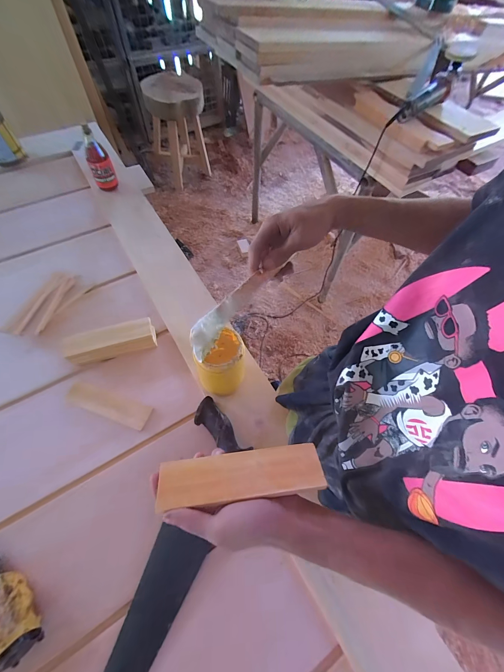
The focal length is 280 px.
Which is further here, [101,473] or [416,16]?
[416,16]

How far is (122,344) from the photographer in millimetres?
613

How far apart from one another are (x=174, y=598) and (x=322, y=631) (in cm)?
24.1

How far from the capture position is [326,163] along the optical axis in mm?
1191

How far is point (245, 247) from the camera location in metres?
1.921

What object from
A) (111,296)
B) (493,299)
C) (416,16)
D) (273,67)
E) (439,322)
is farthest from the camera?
(416,16)

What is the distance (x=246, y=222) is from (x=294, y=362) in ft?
3.825

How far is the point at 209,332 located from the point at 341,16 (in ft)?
4.581

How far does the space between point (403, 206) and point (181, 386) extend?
0.521 meters

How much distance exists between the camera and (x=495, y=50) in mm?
1289

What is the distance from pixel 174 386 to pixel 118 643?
404 mm

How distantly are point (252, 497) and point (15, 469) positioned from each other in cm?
45.6

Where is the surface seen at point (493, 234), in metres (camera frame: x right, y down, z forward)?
(0.201, -0.085, 0.235)

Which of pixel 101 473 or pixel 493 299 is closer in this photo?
pixel 493 299

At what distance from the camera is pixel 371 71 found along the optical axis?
40.30 inches

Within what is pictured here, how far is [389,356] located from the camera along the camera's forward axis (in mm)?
331

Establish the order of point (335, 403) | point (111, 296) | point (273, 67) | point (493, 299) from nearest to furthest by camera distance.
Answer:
point (493, 299), point (335, 403), point (111, 296), point (273, 67)

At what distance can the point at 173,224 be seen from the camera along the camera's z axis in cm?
209.8

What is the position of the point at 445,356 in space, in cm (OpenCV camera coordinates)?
(18.7, 2.0, 27.2)

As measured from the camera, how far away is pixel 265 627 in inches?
17.51

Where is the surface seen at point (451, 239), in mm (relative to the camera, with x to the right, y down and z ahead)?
(193, -94, 272)

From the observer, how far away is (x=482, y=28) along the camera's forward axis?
122.2 cm

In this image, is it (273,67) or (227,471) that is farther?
(273,67)
